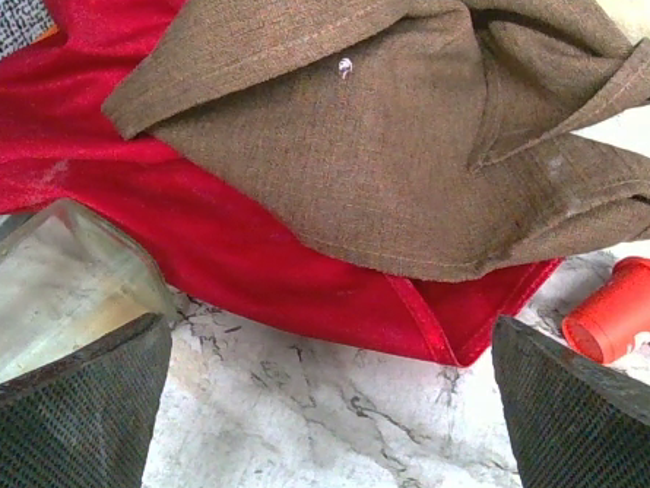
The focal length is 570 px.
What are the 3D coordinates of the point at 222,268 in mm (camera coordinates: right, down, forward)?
(-41, 10, 232)

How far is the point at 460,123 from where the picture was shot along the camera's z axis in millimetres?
287

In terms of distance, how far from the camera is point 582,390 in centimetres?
9.4

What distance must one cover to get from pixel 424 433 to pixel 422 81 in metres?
0.15

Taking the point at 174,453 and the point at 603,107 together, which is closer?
the point at 174,453

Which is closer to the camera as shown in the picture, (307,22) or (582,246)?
(307,22)

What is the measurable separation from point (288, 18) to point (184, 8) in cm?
4.7

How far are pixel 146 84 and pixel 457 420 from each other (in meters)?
0.18

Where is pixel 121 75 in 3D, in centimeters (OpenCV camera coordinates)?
(-11.0, -9.1, 31.3)

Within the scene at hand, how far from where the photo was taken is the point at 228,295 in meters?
0.22

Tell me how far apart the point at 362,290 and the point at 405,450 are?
0.06 metres

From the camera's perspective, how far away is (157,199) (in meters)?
0.24

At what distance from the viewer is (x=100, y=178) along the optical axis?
0.24m

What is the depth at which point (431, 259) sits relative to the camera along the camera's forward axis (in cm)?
23.8

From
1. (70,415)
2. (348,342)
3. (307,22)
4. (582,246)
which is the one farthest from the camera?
(582,246)

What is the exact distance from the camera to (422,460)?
0.686 feet

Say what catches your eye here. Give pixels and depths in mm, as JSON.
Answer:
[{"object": "red capsule", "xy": [627, 310], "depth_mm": 218}, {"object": "red cloth", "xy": [43, 95], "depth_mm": 308}, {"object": "brown cloth", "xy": [408, 95], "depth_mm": 253}]

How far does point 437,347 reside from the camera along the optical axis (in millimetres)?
218
